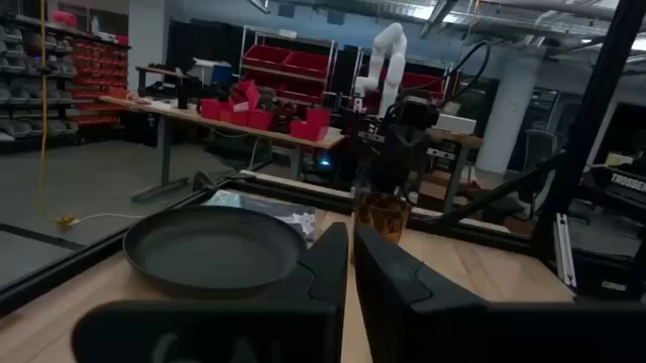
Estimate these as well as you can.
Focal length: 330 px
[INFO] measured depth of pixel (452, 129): 2.45 m.
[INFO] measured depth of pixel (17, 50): 3.20 m.
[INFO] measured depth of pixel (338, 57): 4.58 m.
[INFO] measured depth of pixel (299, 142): 2.36 m.
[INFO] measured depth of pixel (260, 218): 0.57 m.
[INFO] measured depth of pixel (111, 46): 4.20 m.
